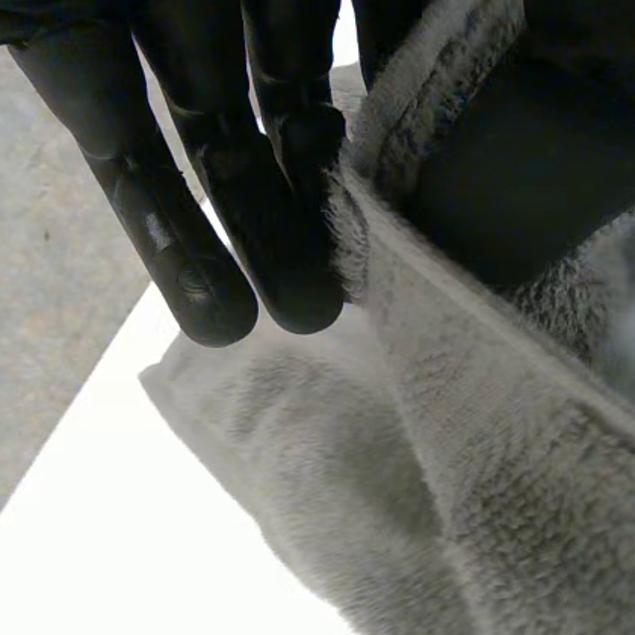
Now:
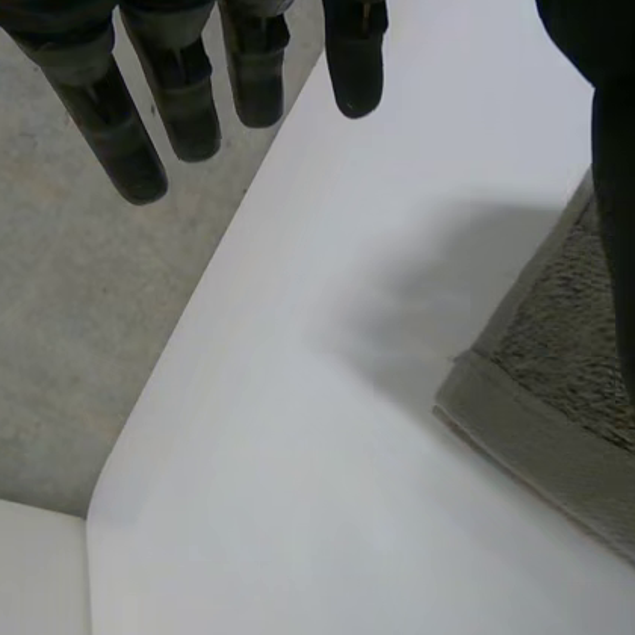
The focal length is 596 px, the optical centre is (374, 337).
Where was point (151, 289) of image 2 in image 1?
[30, 397]
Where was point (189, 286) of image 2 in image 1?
[69, 395]
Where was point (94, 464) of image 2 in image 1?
out of view
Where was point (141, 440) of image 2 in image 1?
[0, 546]
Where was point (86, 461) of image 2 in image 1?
out of view
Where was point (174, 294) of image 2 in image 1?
[53, 402]
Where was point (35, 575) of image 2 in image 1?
out of view
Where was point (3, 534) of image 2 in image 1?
out of view
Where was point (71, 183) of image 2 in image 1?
out of view
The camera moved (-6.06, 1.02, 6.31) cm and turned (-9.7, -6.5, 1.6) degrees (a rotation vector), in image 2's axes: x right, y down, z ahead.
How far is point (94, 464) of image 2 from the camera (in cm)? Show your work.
Match in image 1: out of view, so can't triangulate
Depth by eye ≈ 54.8 cm
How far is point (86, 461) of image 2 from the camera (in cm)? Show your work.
Match in image 1: out of view, so can't triangulate
Depth by eye ≈ 54.5 cm
